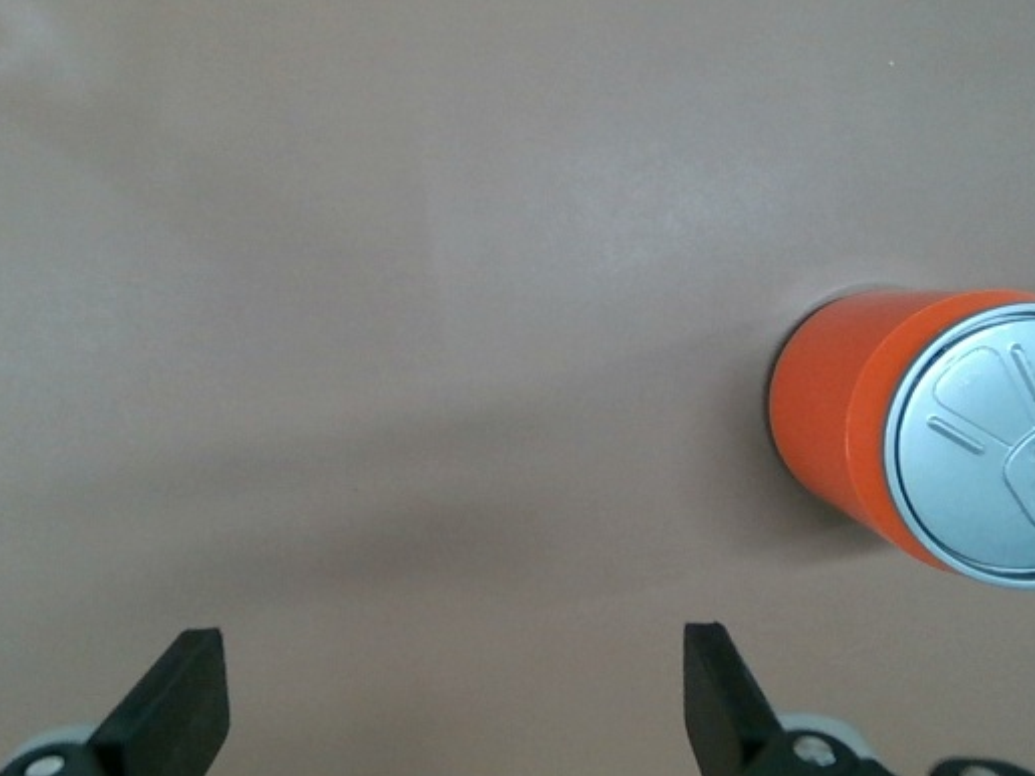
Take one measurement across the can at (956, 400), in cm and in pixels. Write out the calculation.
True span ≈ 16.3 cm
Endpoints: (956, 292), (956, 569)
Apparent span = 569 − 292 = 277 px
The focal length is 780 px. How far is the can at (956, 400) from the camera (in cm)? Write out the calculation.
Distance from the camera = focal length × true span / apparent span = 780 × 16.3 / 277 = 45.9 cm
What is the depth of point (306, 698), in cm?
68.0
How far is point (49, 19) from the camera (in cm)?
63.5
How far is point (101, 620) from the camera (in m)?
0.682
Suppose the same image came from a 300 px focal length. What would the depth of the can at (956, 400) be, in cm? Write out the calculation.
Distance from the camera = focal length × true span / apparent span = 300 × 16.3 / 277 = 17.7 cm
